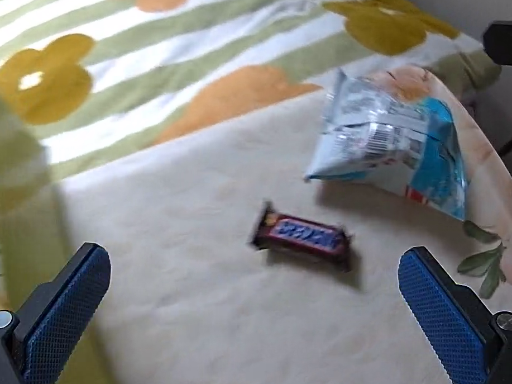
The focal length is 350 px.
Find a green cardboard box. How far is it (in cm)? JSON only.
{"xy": [27, 177], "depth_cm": 20.7}
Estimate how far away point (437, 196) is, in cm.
24.2
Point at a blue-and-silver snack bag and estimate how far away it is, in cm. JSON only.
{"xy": [390, 143], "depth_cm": 24.5}
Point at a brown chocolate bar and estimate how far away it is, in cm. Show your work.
Location: (304, 237)
Opposite edges: (257, 224), (350, 247)
Size in pixels = √((350 − 257)² + (247 − 224)²) = 96 px
True size ≈ 7.3 cm
Depth = focal length × true size / size in pixels = 350 × 7.3 / 96 = 26.6 cm
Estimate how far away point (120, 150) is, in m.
0.520
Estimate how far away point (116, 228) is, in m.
0.263
